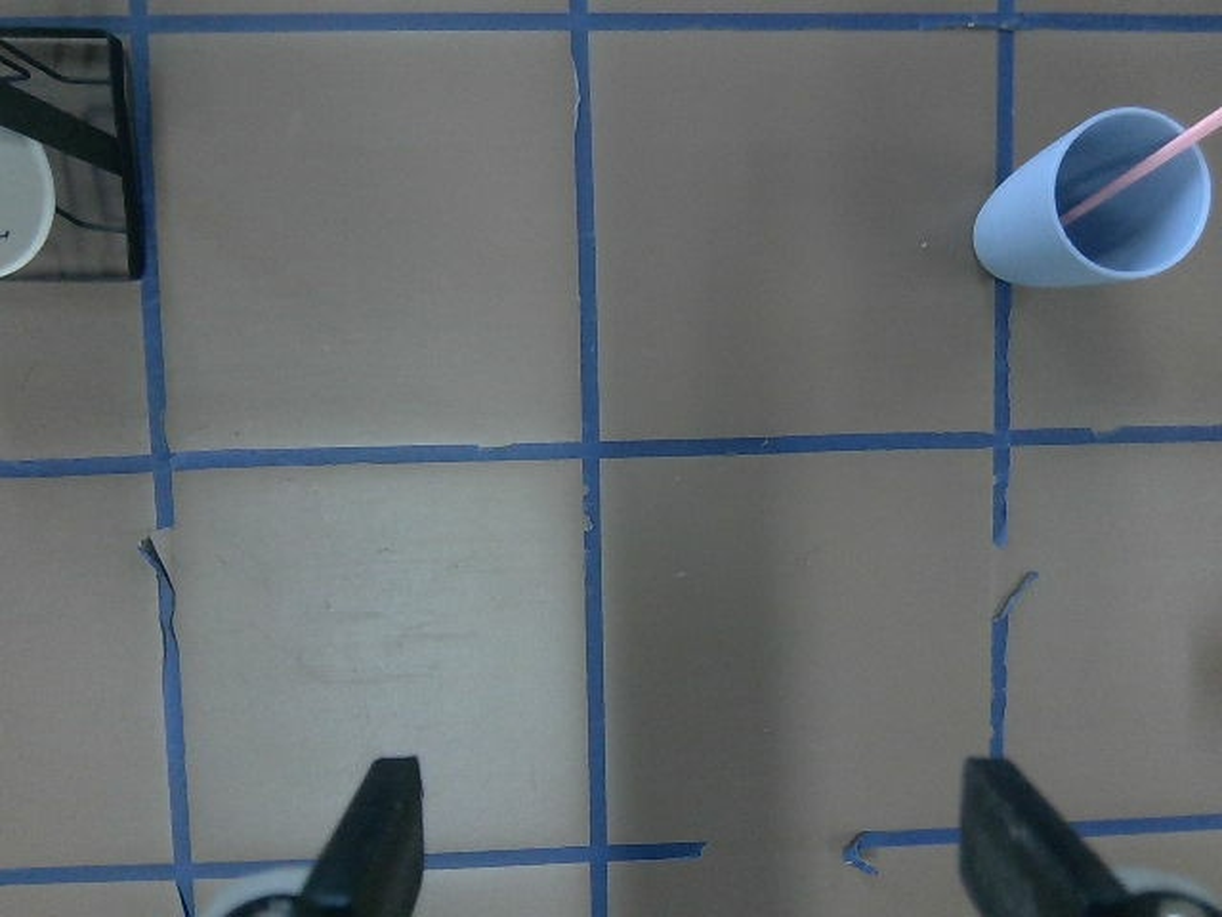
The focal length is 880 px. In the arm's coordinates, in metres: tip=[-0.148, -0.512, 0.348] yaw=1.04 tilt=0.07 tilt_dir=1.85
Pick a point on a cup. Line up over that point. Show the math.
Cup: pixel (1093, 195)
Where the gripper would land: (610, 525)
Gap right in the picture ≈ 0.257 m
Gap up in the picture ≈ 0.179 m
Picture right, in the arm's axes = (cos(yaw), sin(yaw)) = (cos(1.04), sin(1.04)) = (0.506, 0.862)
Picture up, in the arm's axes = (-sin(yaw), cos(yaw)) = (-0.862, 0.506)
Move = gap right · picture right + gap up · picture up = 0.257 · (0.506, 0.862) + 0.179 · (-0.862, 0.506) = (-0.024, 0.312) m
New position = tip + move = (-0.148, -0.512) + (-0.024, 0.312) = (-0.172, -0.200) m
Length of the move = √((-0.024)² + 0.312²) = 0.313 m
Already lined up (within 0.02 m)? 0.313 ≥ 0.02, so no
